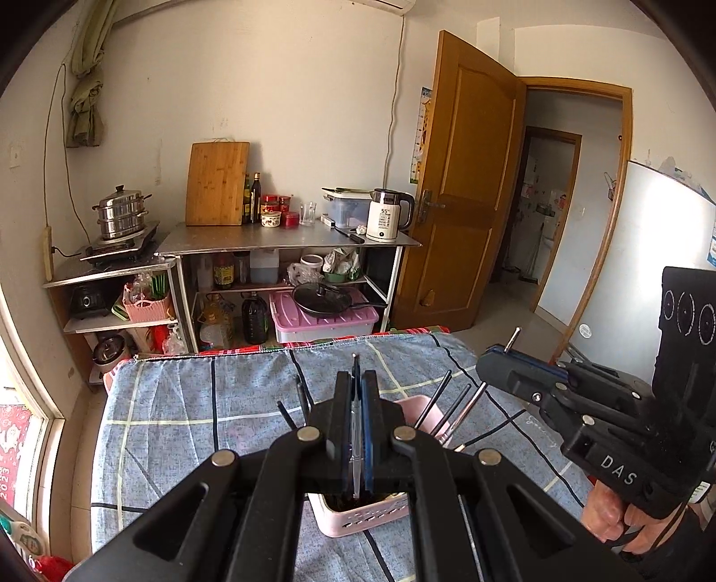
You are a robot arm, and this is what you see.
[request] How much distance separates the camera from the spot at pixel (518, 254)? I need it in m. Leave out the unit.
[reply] 3.24
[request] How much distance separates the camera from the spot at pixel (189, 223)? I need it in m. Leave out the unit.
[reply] 1.17
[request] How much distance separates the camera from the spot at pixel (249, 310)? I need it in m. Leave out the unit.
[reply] 1.50
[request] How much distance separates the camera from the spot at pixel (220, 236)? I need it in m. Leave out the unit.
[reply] 1.09
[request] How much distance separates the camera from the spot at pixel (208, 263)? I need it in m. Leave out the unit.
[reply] 1.24
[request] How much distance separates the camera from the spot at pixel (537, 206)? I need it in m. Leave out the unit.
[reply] 2.98
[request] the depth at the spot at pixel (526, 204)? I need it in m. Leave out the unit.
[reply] 2.89
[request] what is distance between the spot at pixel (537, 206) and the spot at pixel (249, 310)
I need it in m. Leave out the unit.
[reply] 3.74
